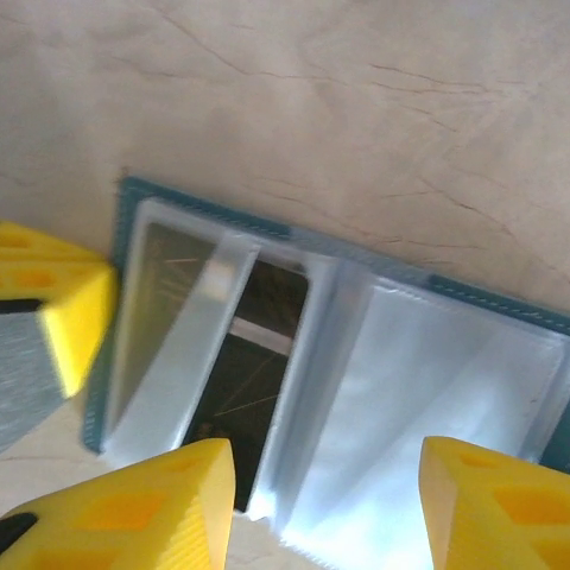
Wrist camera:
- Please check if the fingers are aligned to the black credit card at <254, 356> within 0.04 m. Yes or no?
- Yes.
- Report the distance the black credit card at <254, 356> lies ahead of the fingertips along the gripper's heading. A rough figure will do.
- 0.05 m.
